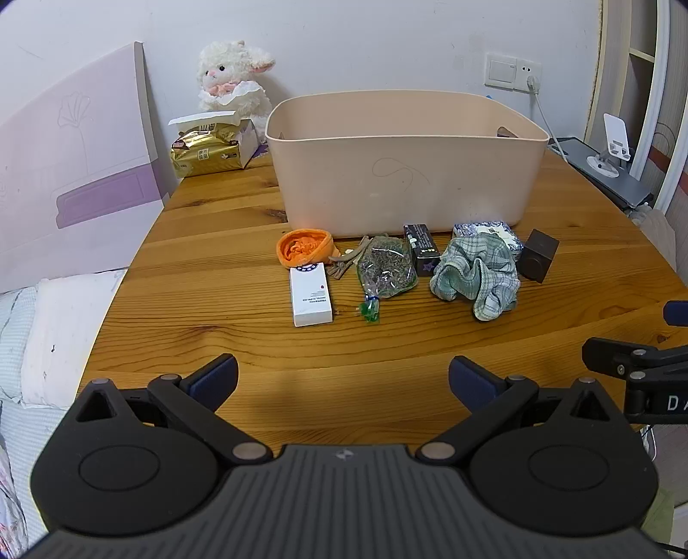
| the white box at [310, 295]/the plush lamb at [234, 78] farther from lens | The plush lamb |
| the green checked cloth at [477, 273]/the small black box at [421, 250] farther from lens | The small black box |
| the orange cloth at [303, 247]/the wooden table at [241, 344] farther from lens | The orange cloth |
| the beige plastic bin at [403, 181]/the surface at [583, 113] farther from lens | The surface at [583, 113] |
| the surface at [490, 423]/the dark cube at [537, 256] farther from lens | The dark cube at [537, 256] |
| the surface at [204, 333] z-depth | 26 centimeters |
